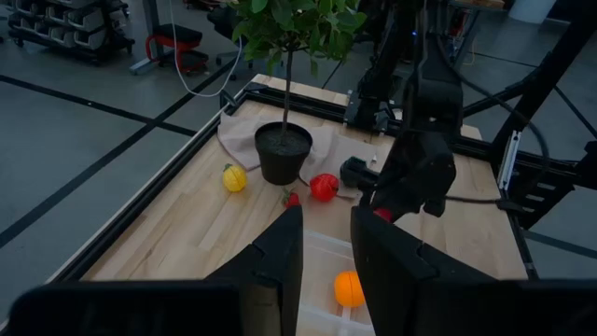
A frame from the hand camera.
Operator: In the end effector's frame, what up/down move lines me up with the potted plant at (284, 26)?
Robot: 9.8 centimeters up
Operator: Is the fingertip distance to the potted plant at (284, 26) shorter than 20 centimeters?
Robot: no
